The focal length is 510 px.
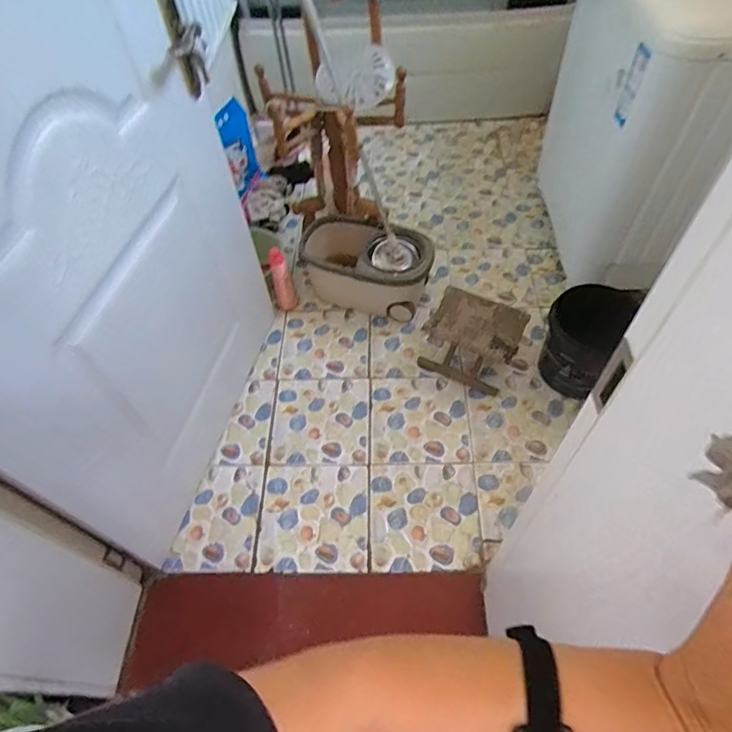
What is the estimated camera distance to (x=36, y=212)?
30.83 inches

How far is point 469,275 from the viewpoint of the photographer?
1856 mm

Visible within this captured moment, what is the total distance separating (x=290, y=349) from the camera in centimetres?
167.2

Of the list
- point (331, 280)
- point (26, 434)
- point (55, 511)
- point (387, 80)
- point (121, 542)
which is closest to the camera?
point (26, 434)

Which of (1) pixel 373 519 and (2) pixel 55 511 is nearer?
(2) pixel 55 511

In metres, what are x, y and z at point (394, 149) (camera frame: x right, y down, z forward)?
(0.126, -0.969, 2.266)

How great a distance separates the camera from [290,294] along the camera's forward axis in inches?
68.93

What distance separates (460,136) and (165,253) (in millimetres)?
1678

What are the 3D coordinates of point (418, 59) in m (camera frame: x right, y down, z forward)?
(0.224, -1.323, 2.187)

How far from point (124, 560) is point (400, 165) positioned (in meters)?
1.818

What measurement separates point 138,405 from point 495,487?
0.948m

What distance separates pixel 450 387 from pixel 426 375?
8.6cm

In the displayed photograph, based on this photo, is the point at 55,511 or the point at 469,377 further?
the point at 469,377

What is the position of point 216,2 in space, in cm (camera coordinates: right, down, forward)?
(-49.4, -119.7, 167.2)

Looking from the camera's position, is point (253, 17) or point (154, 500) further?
point (253, 17)

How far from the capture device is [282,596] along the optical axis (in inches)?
50.64

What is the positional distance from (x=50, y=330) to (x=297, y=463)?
0.775 meters

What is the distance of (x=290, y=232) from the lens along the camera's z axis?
199.8 centimetres

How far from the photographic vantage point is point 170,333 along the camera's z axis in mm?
1191

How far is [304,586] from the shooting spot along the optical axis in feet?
4.262

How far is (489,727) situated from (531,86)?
2.550m

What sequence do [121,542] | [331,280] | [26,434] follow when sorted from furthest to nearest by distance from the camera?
[331,280], [121,542], [26,434]

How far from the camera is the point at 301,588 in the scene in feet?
4.253
